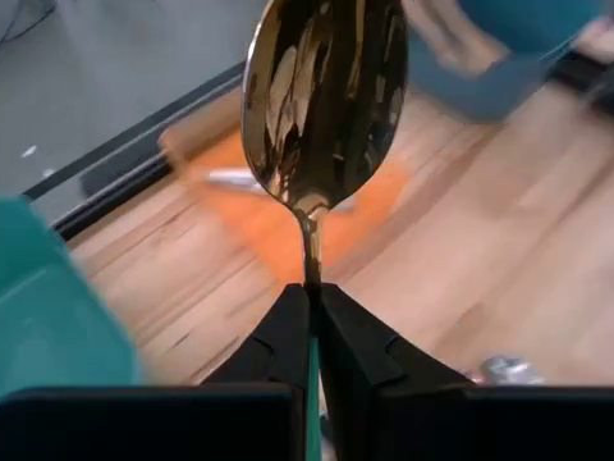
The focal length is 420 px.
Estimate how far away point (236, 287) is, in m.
0.47
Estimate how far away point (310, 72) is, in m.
0.09
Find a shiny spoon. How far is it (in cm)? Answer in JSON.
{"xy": [326, 65], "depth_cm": 9.4}
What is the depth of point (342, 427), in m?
0.08
